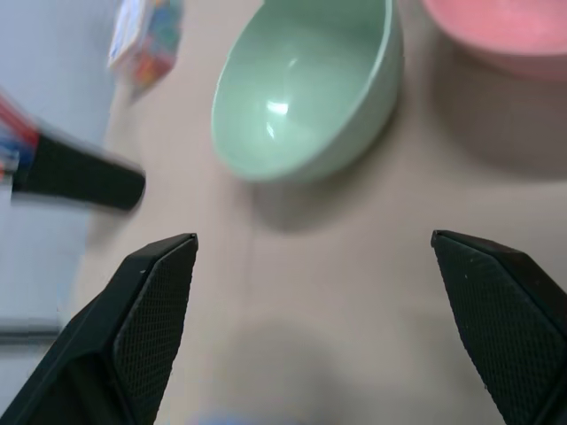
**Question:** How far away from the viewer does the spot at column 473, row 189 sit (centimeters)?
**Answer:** 16.6 cm

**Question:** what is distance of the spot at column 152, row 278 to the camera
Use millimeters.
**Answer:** 71 mm

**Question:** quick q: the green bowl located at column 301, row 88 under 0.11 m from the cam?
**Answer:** no

